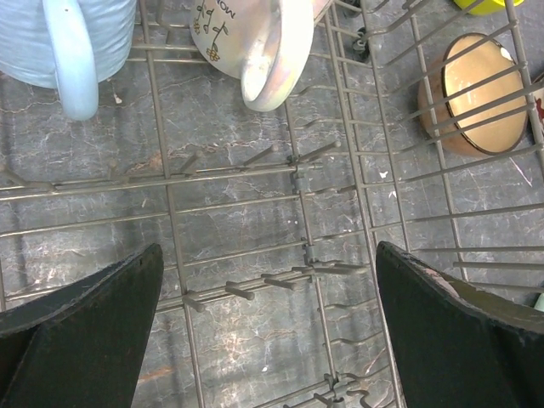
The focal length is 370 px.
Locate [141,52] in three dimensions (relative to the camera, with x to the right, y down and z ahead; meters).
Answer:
(-0.108, -0.126, 0.303)

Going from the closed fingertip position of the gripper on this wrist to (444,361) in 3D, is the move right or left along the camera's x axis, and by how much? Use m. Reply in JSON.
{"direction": "right", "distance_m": 0.044}

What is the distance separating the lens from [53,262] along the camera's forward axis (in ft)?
0.861

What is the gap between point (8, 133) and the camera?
26.0 centimetres

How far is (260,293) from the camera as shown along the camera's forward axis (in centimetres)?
32.3

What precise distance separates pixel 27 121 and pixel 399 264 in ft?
0.903

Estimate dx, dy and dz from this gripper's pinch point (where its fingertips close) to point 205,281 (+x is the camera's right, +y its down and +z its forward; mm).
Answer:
(-54, 45, 155)

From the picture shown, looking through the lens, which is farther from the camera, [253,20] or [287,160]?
[287,160]

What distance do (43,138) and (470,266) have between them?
0.439 m

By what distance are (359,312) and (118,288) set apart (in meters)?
0.300

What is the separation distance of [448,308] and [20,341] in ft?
0.293

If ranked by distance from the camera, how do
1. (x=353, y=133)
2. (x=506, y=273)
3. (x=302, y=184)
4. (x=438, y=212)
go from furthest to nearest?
(x=506, y=273) > (x=438, y=212) > (x=353, y=133) > (x=302, y=184)

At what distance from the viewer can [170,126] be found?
307mm

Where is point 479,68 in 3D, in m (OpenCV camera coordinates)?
(0.228, -0.149, 0.399)

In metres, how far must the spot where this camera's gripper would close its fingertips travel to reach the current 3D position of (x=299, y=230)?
0.198

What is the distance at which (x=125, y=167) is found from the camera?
289mm

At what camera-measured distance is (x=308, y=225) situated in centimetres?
33.6

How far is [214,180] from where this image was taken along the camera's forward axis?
317 millimetres

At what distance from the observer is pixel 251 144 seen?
0.334 m

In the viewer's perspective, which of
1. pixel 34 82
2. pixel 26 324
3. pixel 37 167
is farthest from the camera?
pixel 37 167

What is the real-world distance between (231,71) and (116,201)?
134mm

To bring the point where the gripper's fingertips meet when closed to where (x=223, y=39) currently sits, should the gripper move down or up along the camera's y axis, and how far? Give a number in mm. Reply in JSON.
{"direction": "up", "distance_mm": 132}

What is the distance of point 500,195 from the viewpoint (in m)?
0.466

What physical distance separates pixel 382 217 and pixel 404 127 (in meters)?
0.109

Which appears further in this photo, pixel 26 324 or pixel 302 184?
pixel 302 184

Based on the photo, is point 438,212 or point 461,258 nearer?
point 461,258

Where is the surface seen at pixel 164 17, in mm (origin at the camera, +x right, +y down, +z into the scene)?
(-92, -160, 313)
